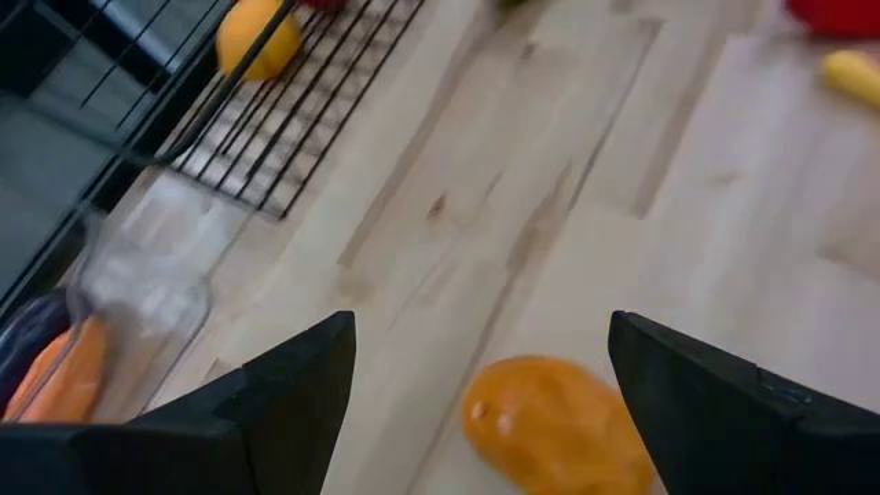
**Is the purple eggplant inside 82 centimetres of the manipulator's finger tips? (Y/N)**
Y

